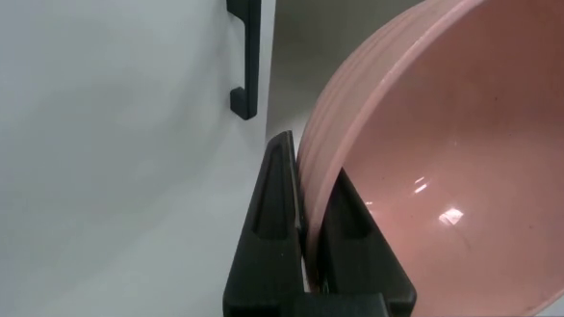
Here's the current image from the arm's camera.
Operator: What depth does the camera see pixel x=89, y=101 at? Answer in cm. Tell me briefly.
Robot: 19.6 cm.
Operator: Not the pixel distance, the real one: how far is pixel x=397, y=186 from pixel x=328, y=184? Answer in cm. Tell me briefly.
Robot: My estimate is 8.9 cm.
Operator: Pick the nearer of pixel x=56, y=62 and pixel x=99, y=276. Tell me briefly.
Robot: Pixel x=56, y=62 sits closer.
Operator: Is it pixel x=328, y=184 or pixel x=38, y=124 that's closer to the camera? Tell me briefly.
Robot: It looks like pixel x=328, y=184 is nearer.
